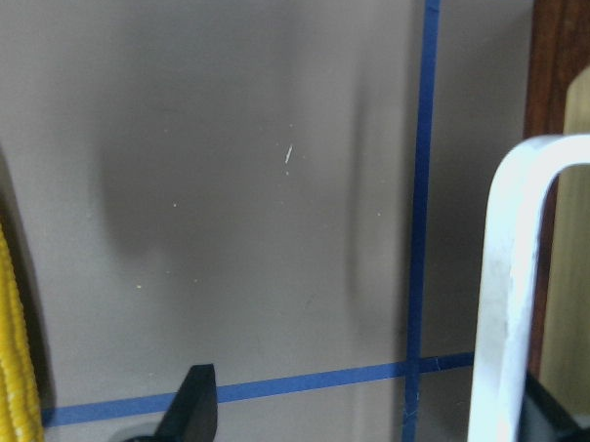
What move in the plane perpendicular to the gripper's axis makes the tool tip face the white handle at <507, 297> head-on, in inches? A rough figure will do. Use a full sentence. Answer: The alignment correction needed for the white handle at <507, 297> in the gripper frame is 2 inches to the right and 1 inch up.
